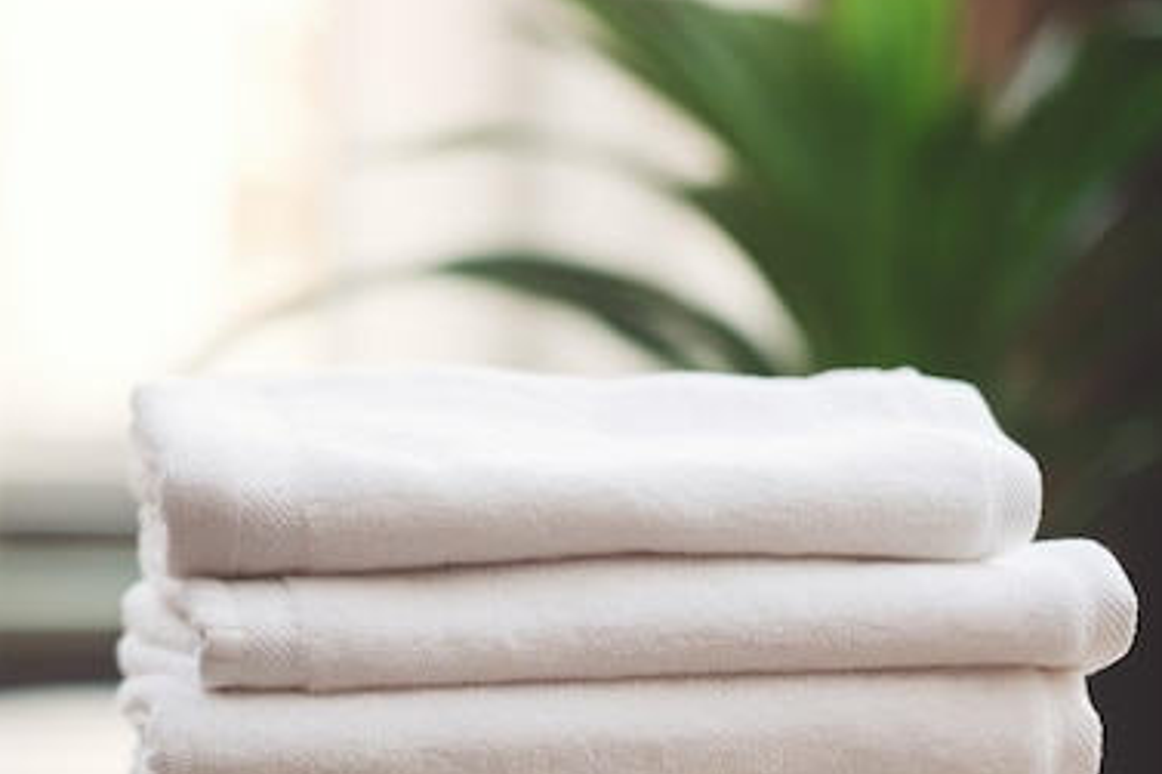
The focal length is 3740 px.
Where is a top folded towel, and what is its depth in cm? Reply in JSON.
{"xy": [565, 467], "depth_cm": 123.8}
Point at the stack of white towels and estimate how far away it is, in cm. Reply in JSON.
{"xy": [602, 667], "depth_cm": 123.5}
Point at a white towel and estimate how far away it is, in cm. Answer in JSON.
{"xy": [642, 615], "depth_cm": 123.3}
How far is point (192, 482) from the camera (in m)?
1.206
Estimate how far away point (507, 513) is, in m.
1.224
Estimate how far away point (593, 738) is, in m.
1.230
